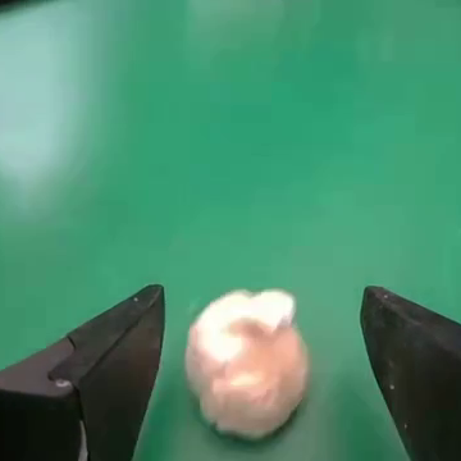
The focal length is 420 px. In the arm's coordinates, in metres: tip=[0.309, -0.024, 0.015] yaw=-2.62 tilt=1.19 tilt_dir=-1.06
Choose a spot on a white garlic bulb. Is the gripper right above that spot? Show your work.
White garlic bulb: at (247, 363)
Where the gripper would land: (252, 307)
Error right in the picture ≈ -0.001 m
Error up in the picture ≈ -0.014 m
Picture right, in the arm's axes = (cos(yaw), sin(yaw)) = (cos(-2.62), sin(-2.62)) = (-0.867, -0.498)
Picture up, in the arm's axes = (-sin(yaw), cos(yaw)) = (0.498, -0.867)
Move = error right * picture right + error up * picture up = -0.001 * (-0.867, -0.498) + (-0.014) * (0.498, -0.867) = (-0.006, 0.013) m
Goal = tip + move = (0.309, -0.024) + (-0.006, 0.013) = (0.303, -0.011) m
Length of the move = sqrt((-0.006)^2 + 0.013^2) = 0.014 m
Lined up (within 0.02 m)? 0.014 < 0.02, so yes
